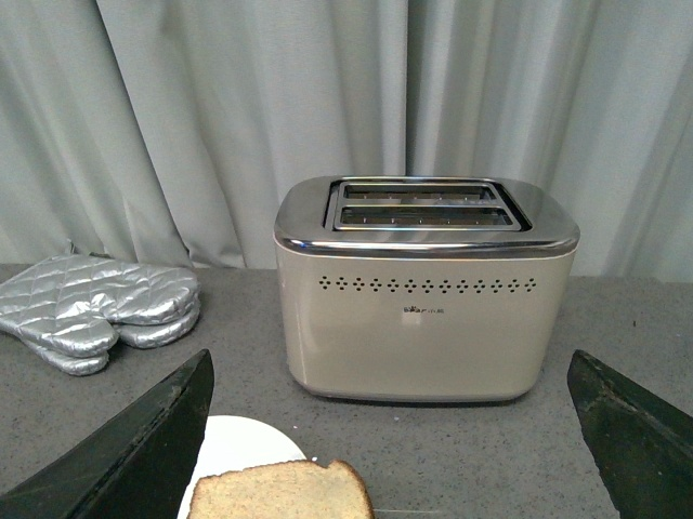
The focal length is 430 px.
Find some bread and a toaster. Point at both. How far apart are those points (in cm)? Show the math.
Bread: pixel (301, 489), depth ≈ 31.2 cm
Toaster: pixel (422, 283), depth ≈ 33.4 cm
Gap across the image ≈ 17.5 cm
Depth gap = 33.4 - 31.2 = 2.2 cm
Straight-line distance = sqrt(gap across the image^2 + depth gap^2) = sqrt(17.5^2 + 2.2^2) = 17.6 cm
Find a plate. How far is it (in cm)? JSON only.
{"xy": [239, 442], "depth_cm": 36.7}
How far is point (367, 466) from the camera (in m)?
0.361
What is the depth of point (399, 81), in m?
0.498
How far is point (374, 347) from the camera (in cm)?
37.0
